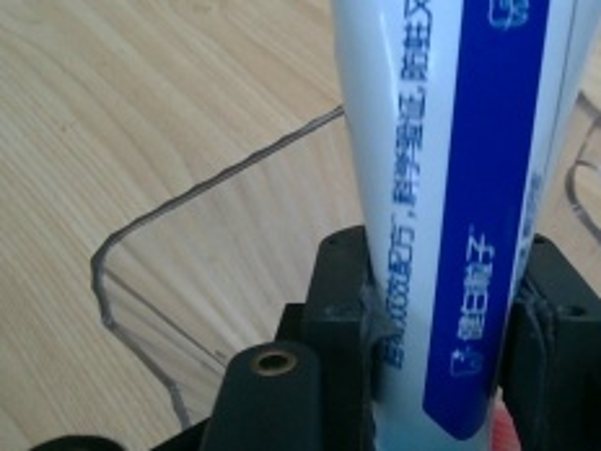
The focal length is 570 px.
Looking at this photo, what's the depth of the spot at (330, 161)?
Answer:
237 millimeters
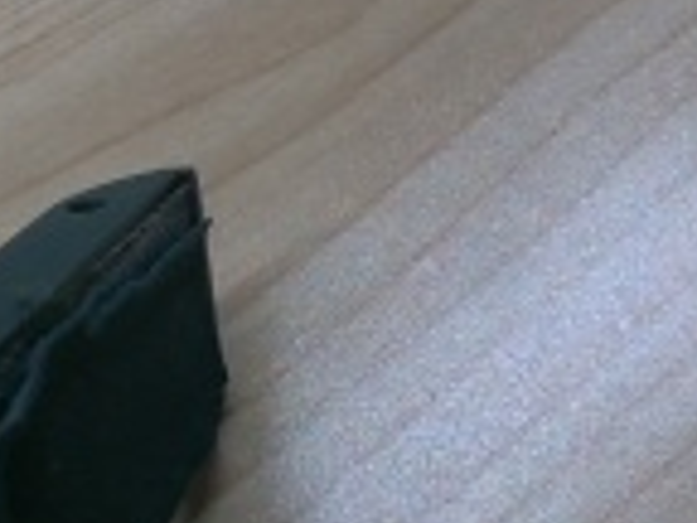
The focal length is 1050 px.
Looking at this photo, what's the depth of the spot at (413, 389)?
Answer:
106 millimeters
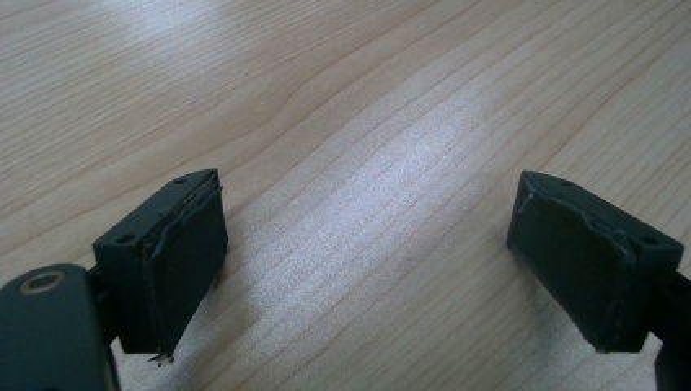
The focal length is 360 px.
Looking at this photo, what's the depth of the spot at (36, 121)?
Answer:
119 millimeters
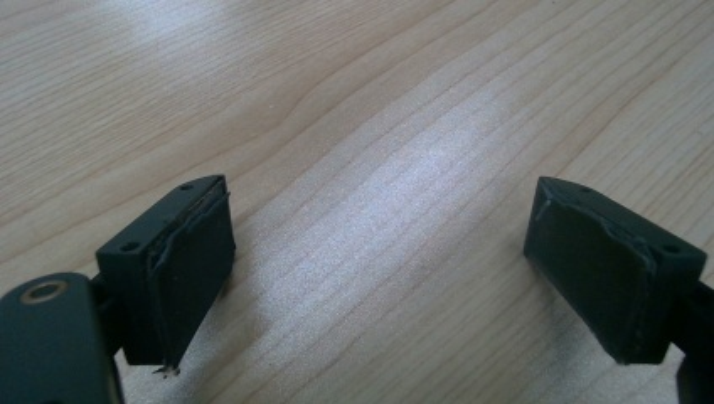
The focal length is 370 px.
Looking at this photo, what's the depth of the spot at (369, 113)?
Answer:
124 millimeters
